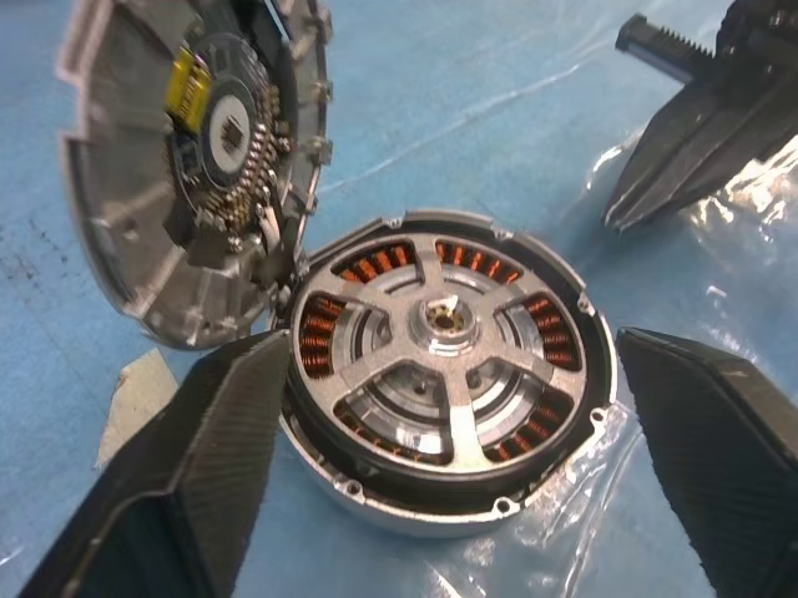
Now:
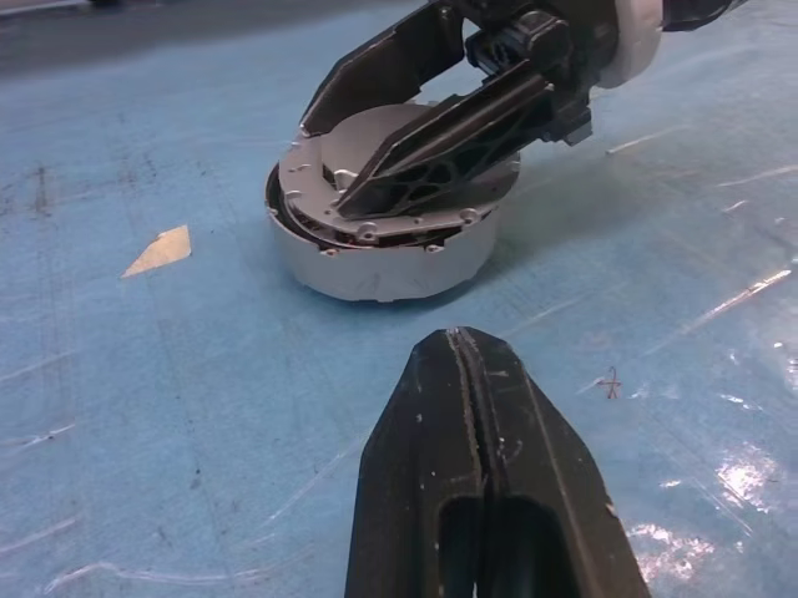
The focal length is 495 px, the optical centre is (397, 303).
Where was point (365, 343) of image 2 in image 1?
hidden
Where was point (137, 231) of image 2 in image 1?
[82, 371]
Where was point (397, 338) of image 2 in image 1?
hidden
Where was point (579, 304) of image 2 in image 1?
hidden
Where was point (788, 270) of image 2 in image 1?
out of view
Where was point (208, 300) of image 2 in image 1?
hidden
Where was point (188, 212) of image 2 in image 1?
hidden
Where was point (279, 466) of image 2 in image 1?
out of view
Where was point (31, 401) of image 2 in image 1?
out of view
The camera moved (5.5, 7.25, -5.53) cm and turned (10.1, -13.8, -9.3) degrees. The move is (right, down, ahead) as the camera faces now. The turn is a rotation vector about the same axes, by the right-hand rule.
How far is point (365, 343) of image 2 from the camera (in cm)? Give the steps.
Same point in image 1: hidden, so can't triangulate
Depth by eye ≈ 17.0 cm
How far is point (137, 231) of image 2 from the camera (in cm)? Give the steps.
Same point in image 1: (82, 371)
Lens distortion: small
With the camera's turn undone = (82, 371) rotated by (-10.1, 13.8, 9.3) degrees = (210, 411)
Shift in y = 411 − 231 = 180 px
Pixels from centre = 411 − 303 = 108 px
Depth = (focal length × move down − pixels from centre × move ahead) ÷ shift = (495 × 7.25 − 108 × (-5.53)) ÷ 180 = (3588.75 − (-597.24)) ÷ 180 = 4185.99 ÷ 180 = 23.3 cm
